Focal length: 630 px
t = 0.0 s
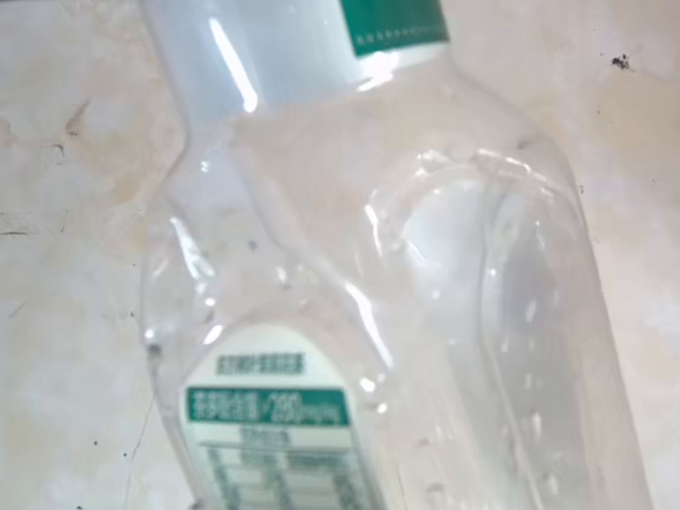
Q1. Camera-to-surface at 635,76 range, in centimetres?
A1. 26.3 centimeters

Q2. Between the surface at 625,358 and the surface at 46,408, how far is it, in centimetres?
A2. 28.9 centimeters

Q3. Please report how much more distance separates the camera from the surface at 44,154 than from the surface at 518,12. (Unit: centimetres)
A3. 11.0 centimeters

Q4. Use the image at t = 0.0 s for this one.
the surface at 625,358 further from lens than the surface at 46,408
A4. no

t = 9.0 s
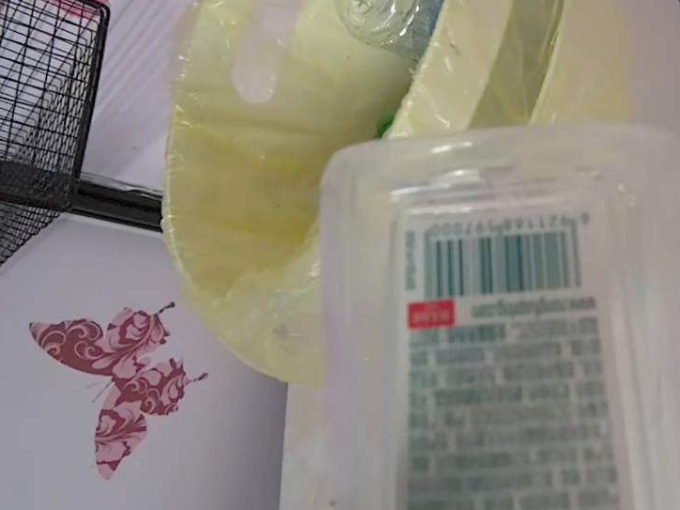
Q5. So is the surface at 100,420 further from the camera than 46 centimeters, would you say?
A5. yes

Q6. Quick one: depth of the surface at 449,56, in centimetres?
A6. 20.1 centimeters

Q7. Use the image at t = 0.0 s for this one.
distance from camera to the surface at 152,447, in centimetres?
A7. 35.1 centimeters

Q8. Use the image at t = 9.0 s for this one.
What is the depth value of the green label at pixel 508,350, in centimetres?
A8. 7.8 centimeters

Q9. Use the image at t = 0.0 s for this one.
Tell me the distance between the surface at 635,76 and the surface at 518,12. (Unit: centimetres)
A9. 6.5 centimeters

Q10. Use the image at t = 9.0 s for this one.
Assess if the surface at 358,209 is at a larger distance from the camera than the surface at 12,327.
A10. no

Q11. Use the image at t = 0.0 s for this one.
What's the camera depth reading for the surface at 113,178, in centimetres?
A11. 38.0 centimeters

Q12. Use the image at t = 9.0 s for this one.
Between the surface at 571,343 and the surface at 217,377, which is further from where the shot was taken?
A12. the surface at 217,377

